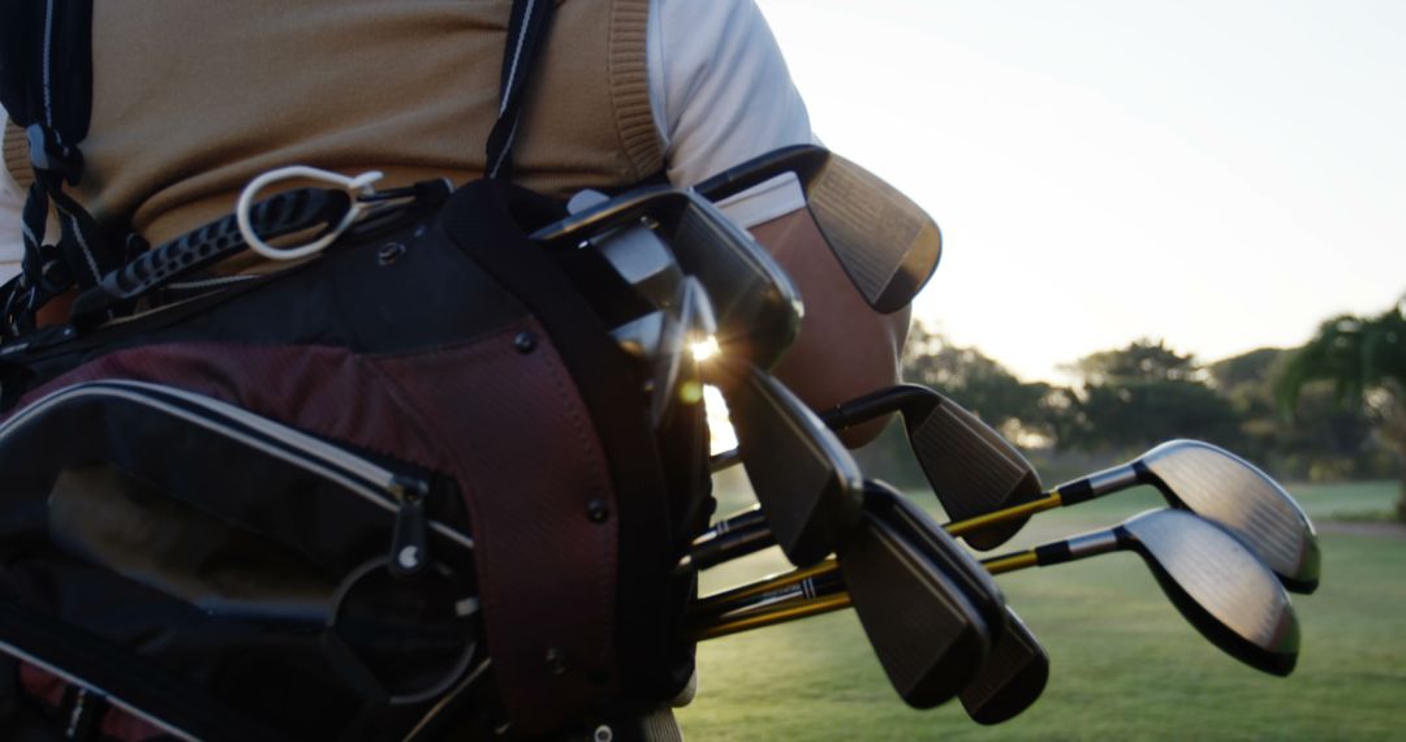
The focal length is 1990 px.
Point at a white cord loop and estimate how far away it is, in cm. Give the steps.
Position in the image: (309, 173)
Edge pixels: (240, 228), (384, 176)
Apparent span = √((384 − 240)² + (228 − 176)²) = 153 px
Actual span ≈ 9.0 cm
Depth = focal length × actual span / apparent span = 1990 × 9.0 / 153 = 117.1 cm
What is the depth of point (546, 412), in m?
1.07
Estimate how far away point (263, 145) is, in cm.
125.2
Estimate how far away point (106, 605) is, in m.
1.15
